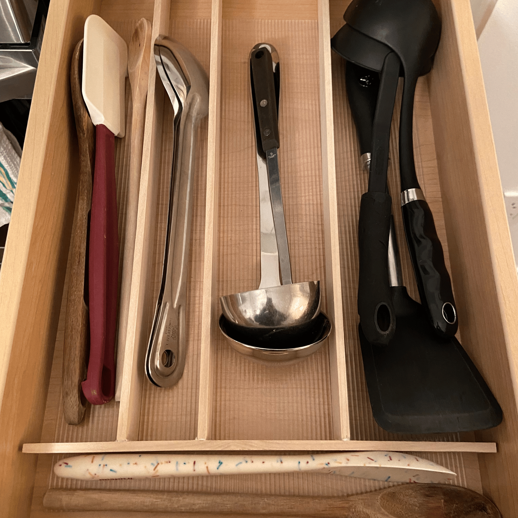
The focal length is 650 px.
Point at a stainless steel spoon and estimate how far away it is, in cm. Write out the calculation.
Location: (179, 215)
Edges: (166, 386), (184, 49)
Size in pixels = sqrt((184 - 166)^2 + (386 - 49)^2) = 337 px
True size: about 29.9 cm
Distance from the camera = focal length * true size / size in pixels = 650 * 29.9 / 337 = 57.7 cm
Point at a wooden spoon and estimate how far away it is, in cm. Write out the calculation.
Location: (78, 257)
Edges: (73, 422), (81, 42)
Size in pixels = sqrt((81 - 73)^2 + (422 - 42)^2) = 380 px
True size: about 31.8 cm
Distance from the camera = focal length * true size / size in pixels = 650 * 31.8 / 380 = 54.4 cm
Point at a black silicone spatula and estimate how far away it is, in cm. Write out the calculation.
Location: (415, 349)
Edges: (348, 62), (439, 429)
Size in pixels = sqrt((439 - 348)^2 + (429 - 62)^2) = 378 px
True size: about 30.2 cm
Distance from the camera = focal length * true size / size in pixels = 650 * 30.2 / 378 = 51.9 cm
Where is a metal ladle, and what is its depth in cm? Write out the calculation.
Location: (273, 299)
Edges: (263, 43), (279, 359)
Size in pixels = sqrt((279 - 263)^2 + (359 - 43)^2) = 316 px
True size: about 26.1 cm
Distance from the camera = focal length * true size / size in pixels = 650 * 26.1 / 316 = 53.7 cm
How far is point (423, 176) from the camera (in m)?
0.618
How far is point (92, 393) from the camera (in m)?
0.518
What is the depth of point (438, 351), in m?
0.534
